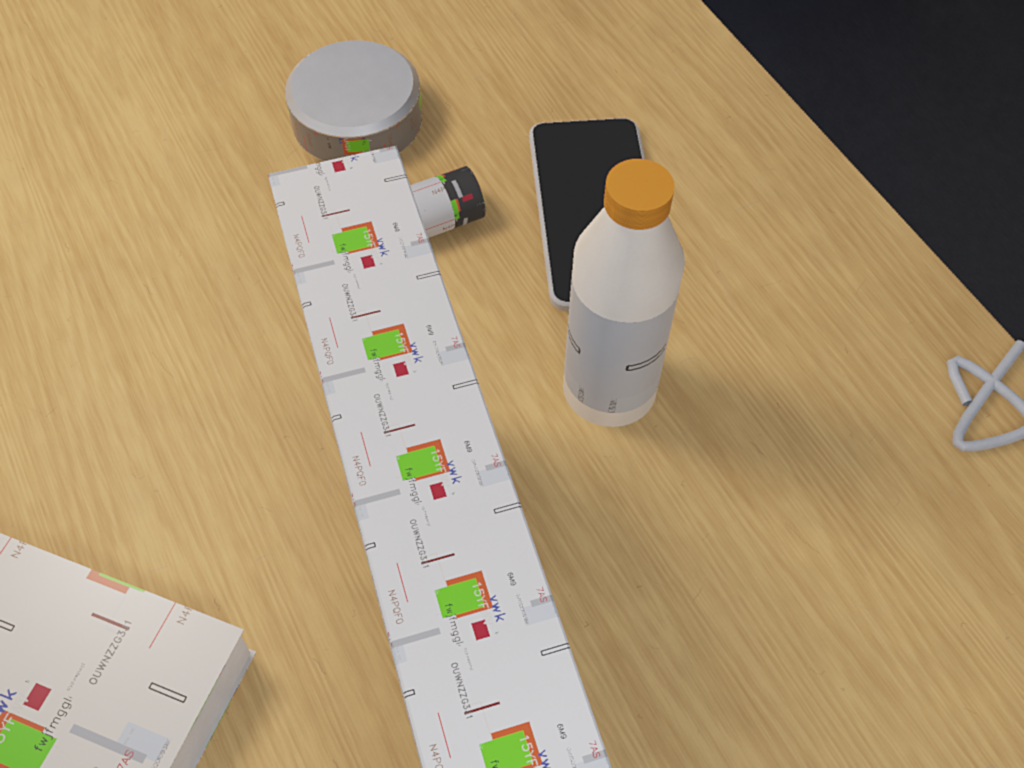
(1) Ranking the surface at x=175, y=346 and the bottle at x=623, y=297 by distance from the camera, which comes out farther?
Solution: the surface at x=175, y=346
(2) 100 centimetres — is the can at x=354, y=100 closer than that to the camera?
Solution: yes
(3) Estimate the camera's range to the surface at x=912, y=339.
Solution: 66.1 centimetres
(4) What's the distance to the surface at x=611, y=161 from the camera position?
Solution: 72.1 centimetres
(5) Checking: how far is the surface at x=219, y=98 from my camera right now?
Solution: 75.9 centimetres
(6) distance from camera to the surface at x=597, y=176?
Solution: 71.4 centimetres
